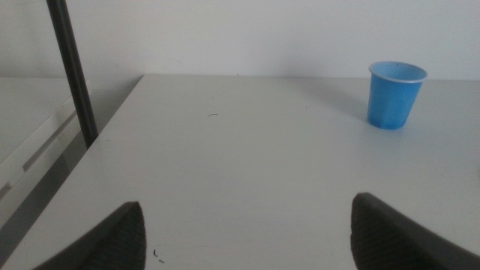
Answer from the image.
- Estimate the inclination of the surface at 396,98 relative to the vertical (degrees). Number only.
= 13
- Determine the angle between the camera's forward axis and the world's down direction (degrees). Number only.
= 59
